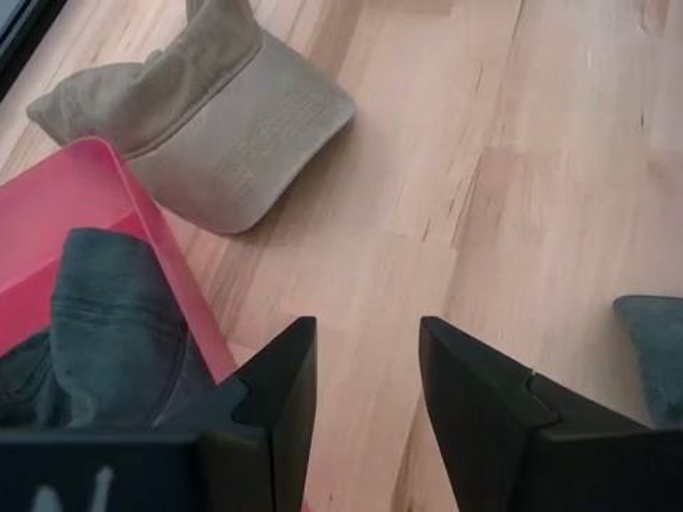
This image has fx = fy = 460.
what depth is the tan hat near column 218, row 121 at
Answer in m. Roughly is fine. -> 0.28 metres
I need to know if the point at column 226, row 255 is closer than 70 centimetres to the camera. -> yes
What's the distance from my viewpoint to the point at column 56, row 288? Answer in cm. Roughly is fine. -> 23 centimetres
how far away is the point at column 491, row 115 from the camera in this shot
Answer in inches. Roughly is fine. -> 12 inches
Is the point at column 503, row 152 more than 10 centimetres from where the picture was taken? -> yes
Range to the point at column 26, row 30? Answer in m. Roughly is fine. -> 0.39 metres
